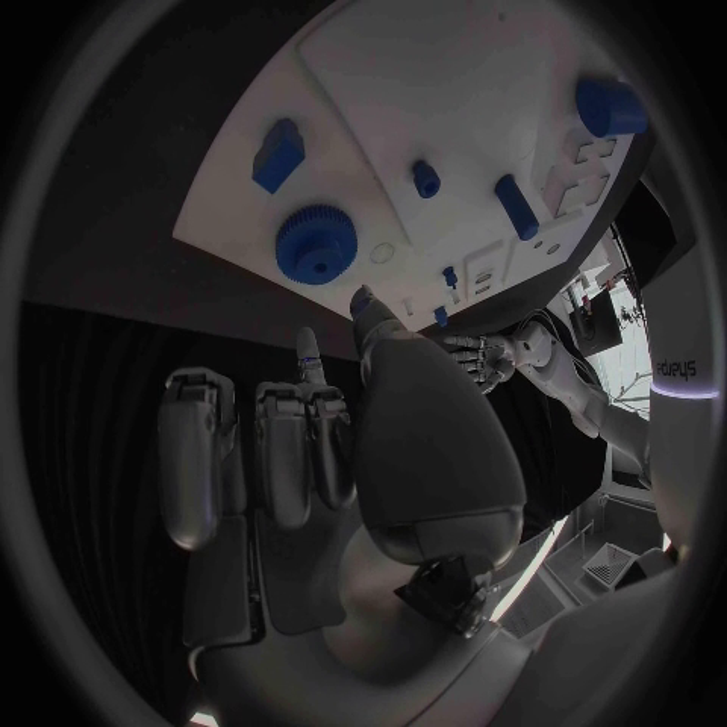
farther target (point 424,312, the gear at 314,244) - Point 424,312.
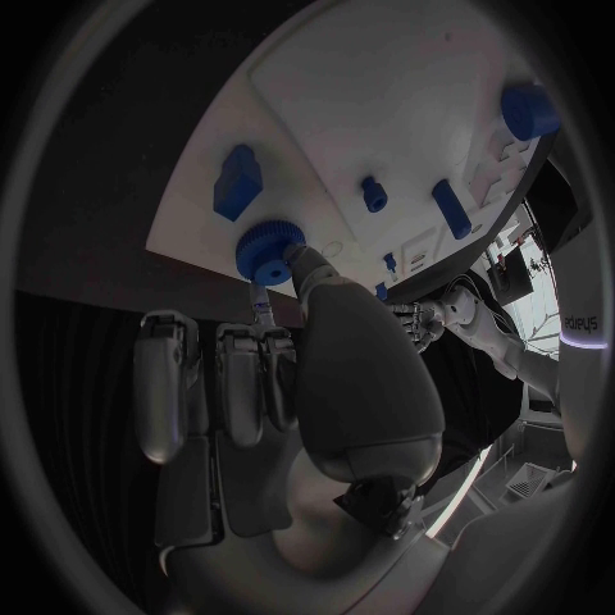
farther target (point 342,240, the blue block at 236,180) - Point 342,240.
